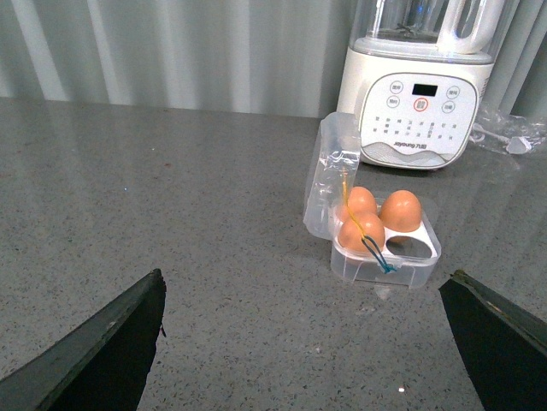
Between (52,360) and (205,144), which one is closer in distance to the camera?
(52,360)

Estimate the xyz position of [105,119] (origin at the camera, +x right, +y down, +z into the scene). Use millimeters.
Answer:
(-346, -189, 701)

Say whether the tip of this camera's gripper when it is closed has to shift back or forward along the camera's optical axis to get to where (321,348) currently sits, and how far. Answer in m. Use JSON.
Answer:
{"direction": "forward", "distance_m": 0.164}

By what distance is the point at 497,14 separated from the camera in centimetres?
44.9

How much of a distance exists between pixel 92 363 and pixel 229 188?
1.359 feet

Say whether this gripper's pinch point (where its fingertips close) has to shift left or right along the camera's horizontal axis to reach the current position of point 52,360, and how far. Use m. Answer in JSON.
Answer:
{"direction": "left", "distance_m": 0.051}

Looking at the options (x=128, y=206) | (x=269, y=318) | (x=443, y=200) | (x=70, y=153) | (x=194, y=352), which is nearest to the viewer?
(x=194, y=352)

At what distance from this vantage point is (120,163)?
52.4 centimetres

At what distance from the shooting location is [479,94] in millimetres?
458

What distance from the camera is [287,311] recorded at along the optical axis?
296mm

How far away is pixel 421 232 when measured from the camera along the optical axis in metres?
0.342

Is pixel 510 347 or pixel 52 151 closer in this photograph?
pixel 510 347

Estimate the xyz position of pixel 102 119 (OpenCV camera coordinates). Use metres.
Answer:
(-0.351, -0.189, 0.700)

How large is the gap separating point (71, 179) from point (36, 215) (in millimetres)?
92

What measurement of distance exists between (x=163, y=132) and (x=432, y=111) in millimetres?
467

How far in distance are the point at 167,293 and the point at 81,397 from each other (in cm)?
25.4

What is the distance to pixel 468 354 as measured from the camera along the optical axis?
90 mm

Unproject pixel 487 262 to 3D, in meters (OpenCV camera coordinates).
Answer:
(0.233, 0.056, 0.368)

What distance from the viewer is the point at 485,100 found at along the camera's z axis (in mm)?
715

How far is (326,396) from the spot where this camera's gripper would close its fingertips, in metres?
0.172

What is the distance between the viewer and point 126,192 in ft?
1.484

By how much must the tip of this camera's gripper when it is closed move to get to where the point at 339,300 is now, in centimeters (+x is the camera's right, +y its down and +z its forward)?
(5.2, 5.9, 20.7)

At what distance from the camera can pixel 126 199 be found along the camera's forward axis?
440mm

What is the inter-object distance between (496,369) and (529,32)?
0.795m

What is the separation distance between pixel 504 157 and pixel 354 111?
0.336m

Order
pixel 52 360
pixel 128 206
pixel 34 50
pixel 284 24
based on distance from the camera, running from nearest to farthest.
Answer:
pixel 52 360
pixel 128 206
pixel 284 24
pixel 34 50

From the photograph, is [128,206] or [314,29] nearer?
[128,206]
